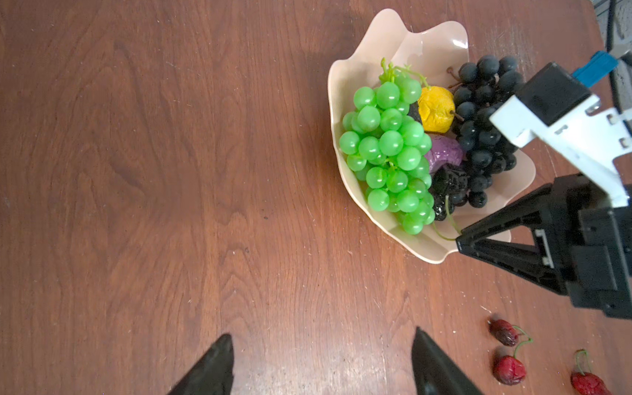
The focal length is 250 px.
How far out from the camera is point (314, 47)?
0.988 ft

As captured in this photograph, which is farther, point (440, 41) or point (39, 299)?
point (440, 41)

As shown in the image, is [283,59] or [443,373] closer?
[443,373]

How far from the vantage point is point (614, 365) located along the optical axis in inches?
13.91

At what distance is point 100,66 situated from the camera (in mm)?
236

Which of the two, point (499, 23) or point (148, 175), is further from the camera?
point (499, 23)

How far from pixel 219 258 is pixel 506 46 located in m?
0.53

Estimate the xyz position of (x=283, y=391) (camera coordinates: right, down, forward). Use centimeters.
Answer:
(-2.9, 16.9, 22.8)

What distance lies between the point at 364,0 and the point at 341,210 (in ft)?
0.90

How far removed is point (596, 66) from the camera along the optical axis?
0.15m

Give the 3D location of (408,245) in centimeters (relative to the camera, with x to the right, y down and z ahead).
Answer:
(8.3, 4.1, 22.0)

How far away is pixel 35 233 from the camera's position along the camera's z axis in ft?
0.66

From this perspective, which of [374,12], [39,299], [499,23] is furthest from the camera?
[499,23]

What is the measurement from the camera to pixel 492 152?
0.850ft

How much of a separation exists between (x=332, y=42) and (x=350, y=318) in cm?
30.3

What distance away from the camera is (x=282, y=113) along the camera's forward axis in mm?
275

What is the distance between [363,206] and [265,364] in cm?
16.3

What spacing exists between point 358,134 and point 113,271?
0.23 metres

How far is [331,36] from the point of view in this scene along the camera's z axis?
31.1 cm

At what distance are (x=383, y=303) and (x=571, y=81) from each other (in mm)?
230

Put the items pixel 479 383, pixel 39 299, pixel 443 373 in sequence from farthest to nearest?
pixel 479 383, pixel 39 299, pixel 443 373

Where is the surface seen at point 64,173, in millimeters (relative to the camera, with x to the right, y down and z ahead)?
(-208, -19, 214)

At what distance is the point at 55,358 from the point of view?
0.19 meters
